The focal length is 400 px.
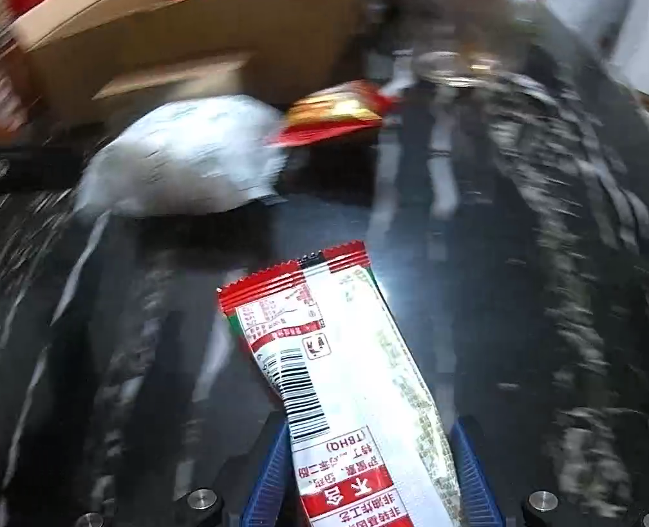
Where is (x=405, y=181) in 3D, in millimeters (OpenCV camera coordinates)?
(40, -42, 194)

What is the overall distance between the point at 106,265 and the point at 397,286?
0.14 metres

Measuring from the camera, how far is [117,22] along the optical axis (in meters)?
0.20

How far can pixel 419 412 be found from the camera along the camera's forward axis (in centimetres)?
11.0

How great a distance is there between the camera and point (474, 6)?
19.5cm

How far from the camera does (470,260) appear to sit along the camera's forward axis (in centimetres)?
16.2

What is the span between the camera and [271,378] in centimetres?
12.4

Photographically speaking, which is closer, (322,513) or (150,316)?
(322,513)

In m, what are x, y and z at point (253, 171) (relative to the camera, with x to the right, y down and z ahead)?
(-0.030, -0.039, 0.163)

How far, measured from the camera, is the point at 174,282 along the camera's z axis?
0.558ft

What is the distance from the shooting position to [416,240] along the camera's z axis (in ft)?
0.56

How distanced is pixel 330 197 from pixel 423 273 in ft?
0.20

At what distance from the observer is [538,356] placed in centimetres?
13.3

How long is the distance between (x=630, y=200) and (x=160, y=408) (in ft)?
0.86

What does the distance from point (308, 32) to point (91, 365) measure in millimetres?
208

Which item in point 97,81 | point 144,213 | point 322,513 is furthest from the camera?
point 97,81

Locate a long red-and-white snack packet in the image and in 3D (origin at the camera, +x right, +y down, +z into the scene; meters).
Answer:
(344, 392), at (0.006, 0.039, 0.117)

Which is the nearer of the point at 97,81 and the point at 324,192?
the point at 324,192
